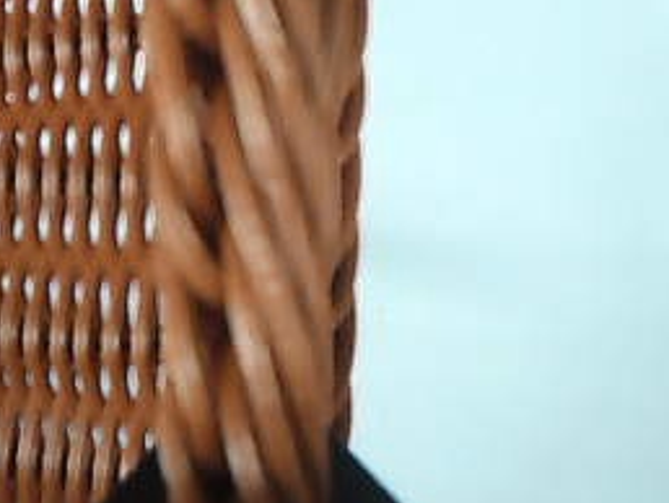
Operator: How far from the camera would you say the surface at column 291, row 317 is?
a. 5 centimetres
b. 10 centimetres
c. 38 centimetres
d. 19 centimetres
Robot: b.
Operator: Estimate the distance between the camera and the surface at column 206, row 128.
a. 10 centimetres
b. 6 centimetres
Robot: a.
Operator: how far is the surface at column 410, row 16 from the surface at column 486, row 252 in real life
a. 7 centimetres
b. 4 centimetres
Robot: a.
Operator: Are the camera and the surface at column 410, row 16 less than 10 centimetres apart?
a. Yes
b. No
Robot: b.
Operator: Which sits closer to the camera, the surface at column 343, row 493 or the surface at column 400, row 491, in this frame?
a. the surface at column 343, row 493
b. the surface at column 400, row 491
Robot: a.
Operator: How far is the surface at column 392, row 110 from me, looking through this camera?
a. 72 centimetres
b. 32 centimetres
c. 108 centimetres
d. 48 centimetres
Robot: b.
